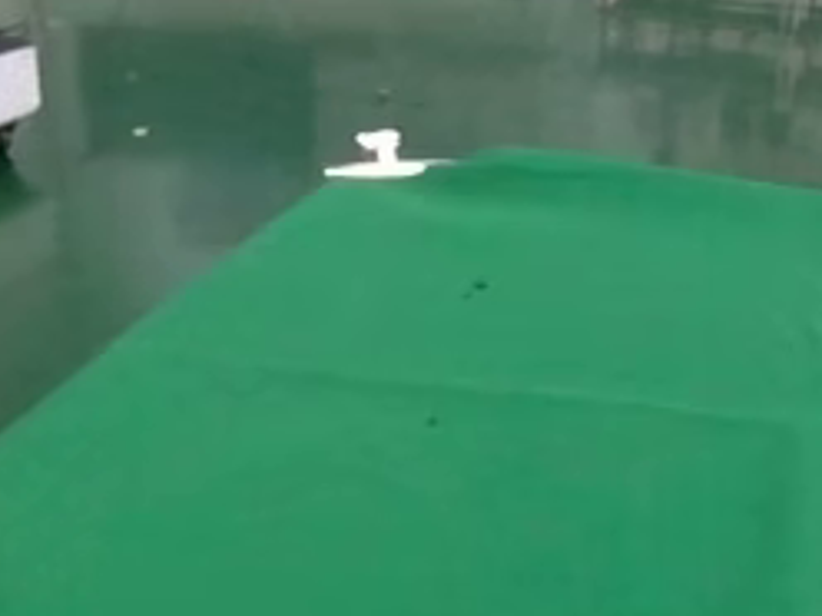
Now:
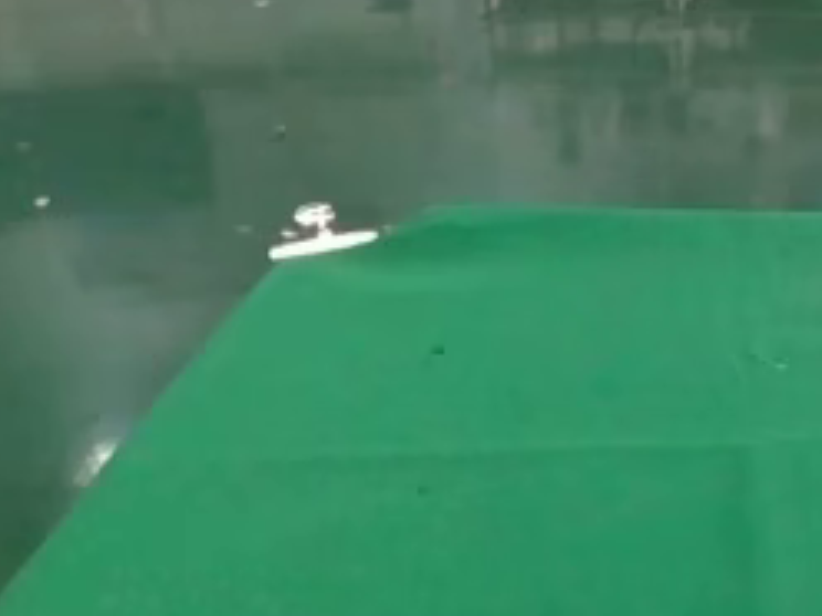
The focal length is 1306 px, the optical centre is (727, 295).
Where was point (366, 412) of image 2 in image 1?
[388, 335]
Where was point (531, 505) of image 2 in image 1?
[547, 452]
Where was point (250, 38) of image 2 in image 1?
[365, 3]
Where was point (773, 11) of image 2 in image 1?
out of view
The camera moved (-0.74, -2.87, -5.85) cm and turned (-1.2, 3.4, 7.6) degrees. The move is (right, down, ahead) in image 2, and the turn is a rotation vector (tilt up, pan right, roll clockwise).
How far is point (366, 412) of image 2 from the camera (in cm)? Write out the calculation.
Match in image 1: (388, 335)
Lens distortion: small
Corrected for the turn = (388, 335) rotated by (1.2, -3.4, -7.6) degrees = (311, 359)
Disparity in x = 311 − 366 = -55 px
Pixels from centre = 311 − 727 = -416 px
Depth = (focal length × move right − pixels from centre × move ahead) ÷ disparity = (1306 × (-0.74) − (-416) × (-5.85)) ÷ (-55) = (-966.44 − 2433.6) ÷ (-55) = -3400.04 ÷ (-55) = 61.8 cm
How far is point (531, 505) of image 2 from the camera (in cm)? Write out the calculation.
Match in image 1: (547, 452)
Lens distortion: small
Corrected for the turn = (547, 452) rotated by (1.2, -3.4, -7.6) degrees = (489, 453)
Disparity in y = 453 − 505 = -52 px
Pixels from centre = 453 − 295 = 158 px
Depth = (focal length × move down − pixels from centre × move ahead) ÷ disparity = (1306 × (-2.87) − 158 × (-5.85)) ÷ (-52) = (-3748.22 − (-924.3)) ÷ (-52) = -2823.92 ÷ (-52) = 54.3 cm
